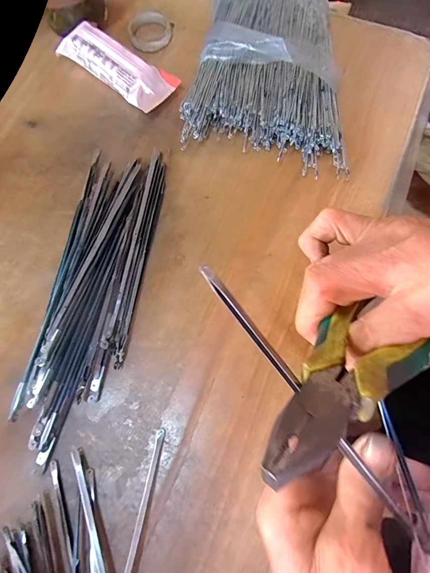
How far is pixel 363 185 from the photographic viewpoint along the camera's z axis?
305 millimetres

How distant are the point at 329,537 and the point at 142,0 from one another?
0.523 metres

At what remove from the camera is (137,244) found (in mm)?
283

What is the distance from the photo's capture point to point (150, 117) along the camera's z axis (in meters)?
0.334

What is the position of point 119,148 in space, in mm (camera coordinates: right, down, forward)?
(-93, -135, 322)

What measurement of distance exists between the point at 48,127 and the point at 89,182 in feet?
0.278

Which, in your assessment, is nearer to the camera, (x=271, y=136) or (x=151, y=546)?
(x=151, y=546)

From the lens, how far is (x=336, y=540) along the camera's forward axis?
0.491 feet

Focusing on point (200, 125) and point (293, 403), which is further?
point (200, 125)

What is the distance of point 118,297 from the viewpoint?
0.269 meters

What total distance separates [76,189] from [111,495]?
25.7cm

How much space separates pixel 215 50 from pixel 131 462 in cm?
37.0

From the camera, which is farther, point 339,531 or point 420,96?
point 420,96

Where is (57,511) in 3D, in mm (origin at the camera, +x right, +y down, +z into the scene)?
(-110, 156, 229)

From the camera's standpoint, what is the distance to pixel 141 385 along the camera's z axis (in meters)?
0.256

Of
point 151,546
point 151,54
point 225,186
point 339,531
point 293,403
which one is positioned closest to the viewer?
point 293,403

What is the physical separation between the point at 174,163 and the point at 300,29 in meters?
0.193

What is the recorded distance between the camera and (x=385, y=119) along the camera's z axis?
0.328 metres

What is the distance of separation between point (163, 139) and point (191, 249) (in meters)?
0.123

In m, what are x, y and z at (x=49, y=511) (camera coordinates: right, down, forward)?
(-0.114, 0.156, 0.229)

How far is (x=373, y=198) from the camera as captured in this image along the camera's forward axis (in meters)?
0.301

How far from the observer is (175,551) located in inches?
8.77

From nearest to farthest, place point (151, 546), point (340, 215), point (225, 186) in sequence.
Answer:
point (340, 215), point (151, 546), point (225, 186)
